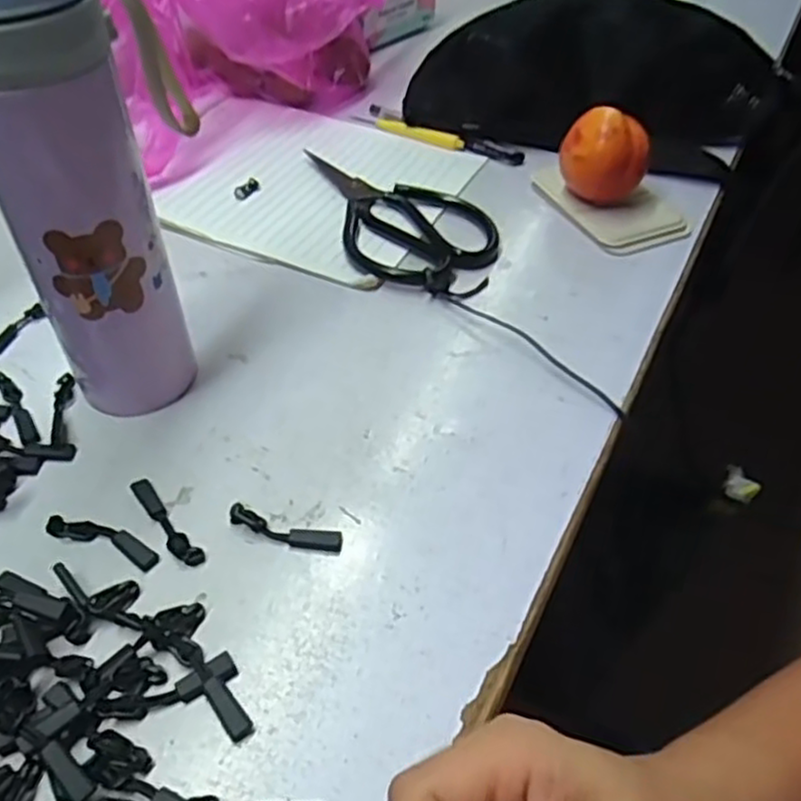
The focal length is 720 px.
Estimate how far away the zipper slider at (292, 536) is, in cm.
33.1
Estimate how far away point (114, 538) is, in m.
0.328
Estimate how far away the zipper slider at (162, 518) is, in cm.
33.5
